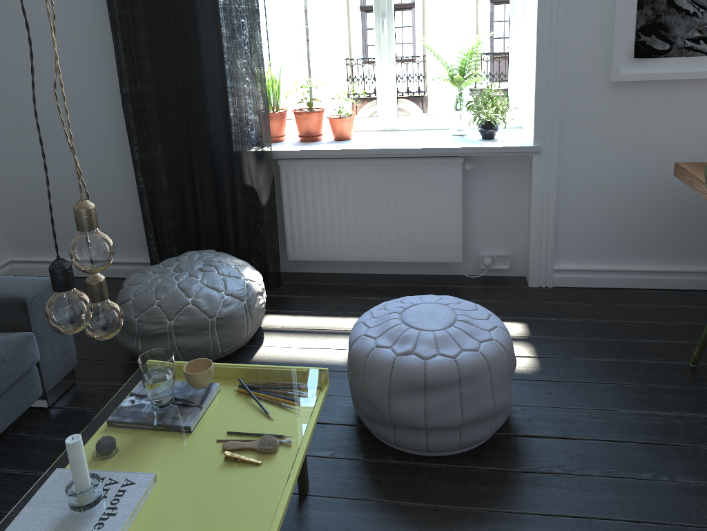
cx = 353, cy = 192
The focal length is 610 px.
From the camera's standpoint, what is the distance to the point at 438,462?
201cm

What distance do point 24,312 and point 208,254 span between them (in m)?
0.85

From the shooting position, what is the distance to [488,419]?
2009 millimetres

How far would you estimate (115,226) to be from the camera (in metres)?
3.59

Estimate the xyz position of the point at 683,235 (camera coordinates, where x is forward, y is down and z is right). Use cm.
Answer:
(307, 21, 167)

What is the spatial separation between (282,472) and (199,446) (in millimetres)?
1612

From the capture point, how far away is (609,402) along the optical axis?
89.2 inches

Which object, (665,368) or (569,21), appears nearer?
(665,368)

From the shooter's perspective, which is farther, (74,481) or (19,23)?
(19,23)

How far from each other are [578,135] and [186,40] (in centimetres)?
202

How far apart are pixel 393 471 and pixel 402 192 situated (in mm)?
1582

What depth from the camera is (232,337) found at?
8.69 ft

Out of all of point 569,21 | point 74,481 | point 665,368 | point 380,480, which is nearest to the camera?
point 74,481

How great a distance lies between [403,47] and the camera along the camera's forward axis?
3.51 m

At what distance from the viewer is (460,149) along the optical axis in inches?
122

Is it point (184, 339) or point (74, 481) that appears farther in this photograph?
point (184, 339)

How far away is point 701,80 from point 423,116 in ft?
4.68

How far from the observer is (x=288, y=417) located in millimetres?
10638

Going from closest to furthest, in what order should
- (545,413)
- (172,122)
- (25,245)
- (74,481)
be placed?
(74,481) < (545,413) < (172,122) < (25,245)

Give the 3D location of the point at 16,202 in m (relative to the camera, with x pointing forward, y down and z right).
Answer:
(3.66, 0.06, -2.02)

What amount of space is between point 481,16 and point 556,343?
5.92 feet

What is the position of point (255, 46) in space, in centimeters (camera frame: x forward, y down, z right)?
(300, -72, -49)

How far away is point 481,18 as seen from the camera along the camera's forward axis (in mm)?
3396
